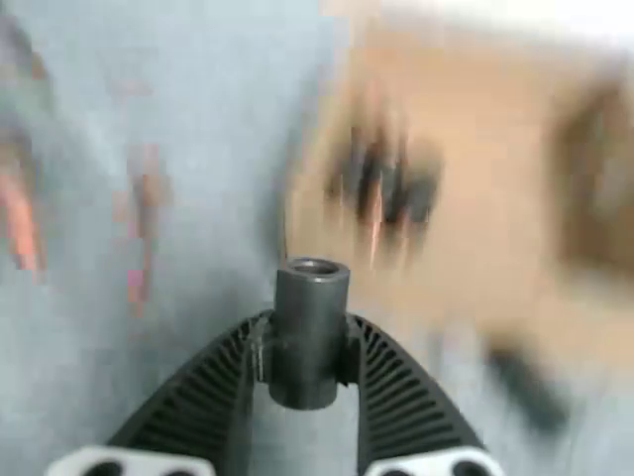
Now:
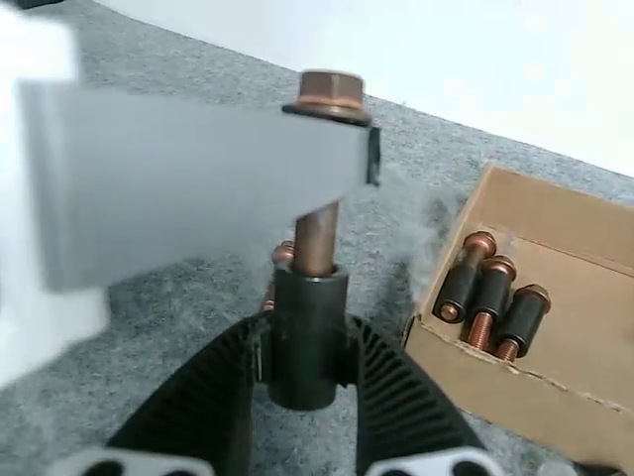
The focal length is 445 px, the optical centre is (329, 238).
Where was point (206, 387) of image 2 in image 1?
on the gripper
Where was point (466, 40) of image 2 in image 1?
out of view
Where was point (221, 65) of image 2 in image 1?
out of view
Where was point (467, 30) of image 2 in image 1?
out of view
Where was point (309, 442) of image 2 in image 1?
hidden
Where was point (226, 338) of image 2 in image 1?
on the gripper
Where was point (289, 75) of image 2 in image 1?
out of view
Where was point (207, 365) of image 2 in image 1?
on the gripper
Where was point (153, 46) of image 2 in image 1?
out of view
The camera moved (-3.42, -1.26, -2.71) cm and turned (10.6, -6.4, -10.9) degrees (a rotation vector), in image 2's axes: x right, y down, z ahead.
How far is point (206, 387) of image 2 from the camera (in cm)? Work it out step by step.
In image 1: it moves with the camera, so can't triangulate
Depth by eye ≈ 9.4 cm
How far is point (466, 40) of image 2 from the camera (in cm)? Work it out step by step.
In image 1: out of view, so can't triangulate
Depth by eye ≈ 42.5 cm
